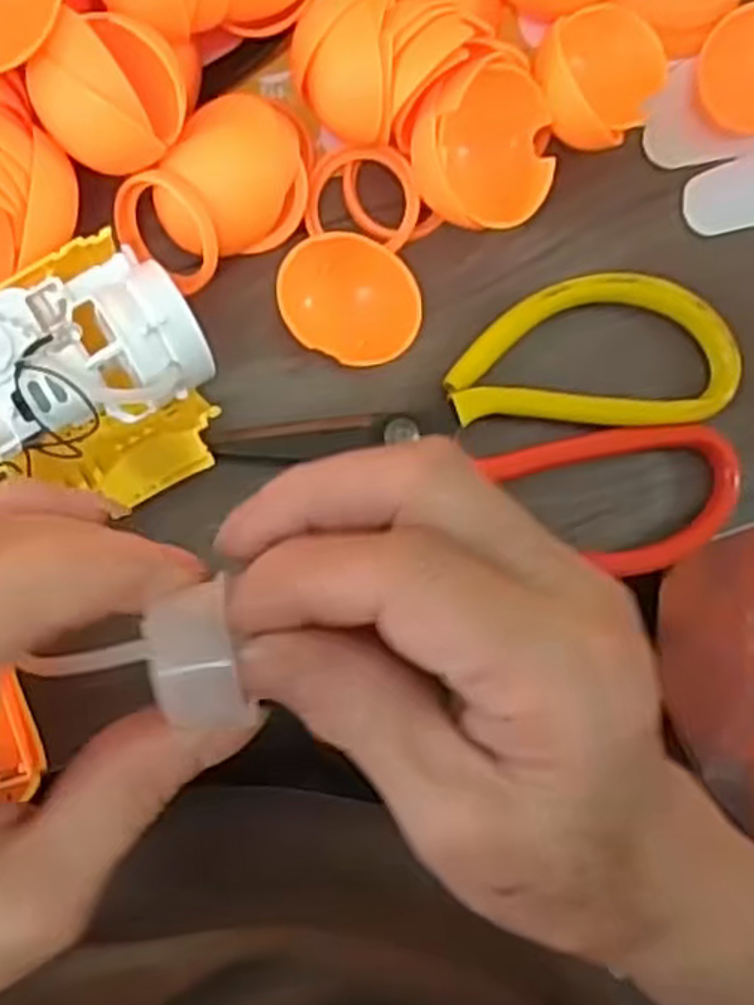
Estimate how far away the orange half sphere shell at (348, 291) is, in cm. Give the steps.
Edges: (275, 298), (422, 298)
Physical size ≈ 4.4 cm
Size in the image = 422 − 275 = 147 px
Focal length ≈ 940 px
Depth = focal length × physical size / size in the image = 940 × 4.4 / 147 = 28.1 cm
